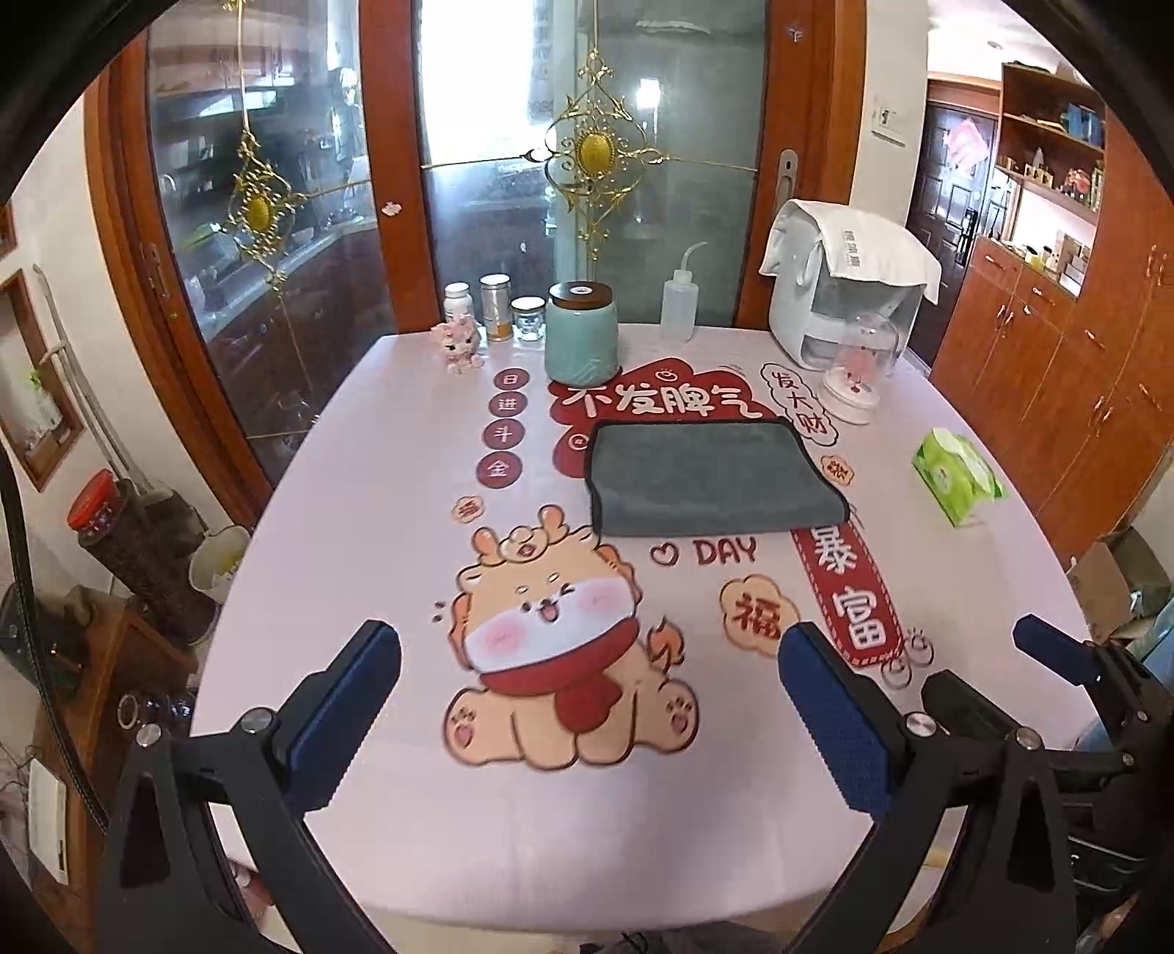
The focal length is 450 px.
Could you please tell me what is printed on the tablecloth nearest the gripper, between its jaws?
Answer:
It shows a cartoon animal with small horns and a red scarf, winking.
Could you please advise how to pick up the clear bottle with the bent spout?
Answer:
Grip it gently around the body and keep it upright, as squeezing could push out any liquid inside.
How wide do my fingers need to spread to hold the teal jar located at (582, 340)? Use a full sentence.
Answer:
The width of the teal jar located at (582, 340) is 10.2 cm.
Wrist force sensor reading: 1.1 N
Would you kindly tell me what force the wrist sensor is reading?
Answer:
1.1 N
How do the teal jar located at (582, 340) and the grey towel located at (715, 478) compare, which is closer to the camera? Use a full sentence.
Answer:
In the depth comparison of the teal jar located at (582, 340) and the grey towel located at (715, 478), the closer one is the grey towel.
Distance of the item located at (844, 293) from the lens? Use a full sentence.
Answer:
From the lens, the item located at (844, 293) is about 60.2 cm away.
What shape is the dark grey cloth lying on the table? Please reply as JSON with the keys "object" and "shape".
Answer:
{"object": "dark grey cloth", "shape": "roughly rectangular"}
